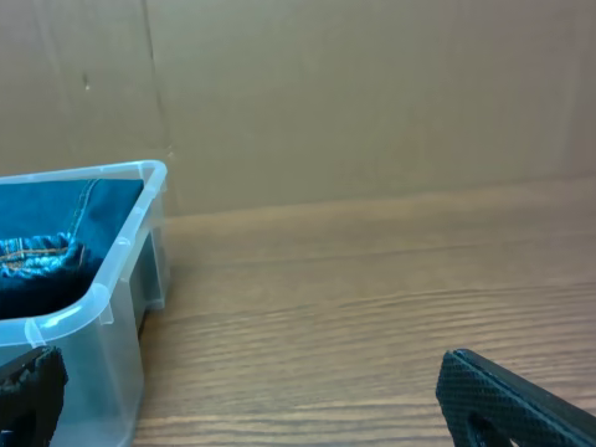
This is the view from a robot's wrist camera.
Ignoring sideways offset, the bin at [93, 360] is ahead of the fingertips along the tool axis by 0.11 meters.
Measured left/right from the fingertips, the bin at [93, 360] sits 0.09 meters to the left.
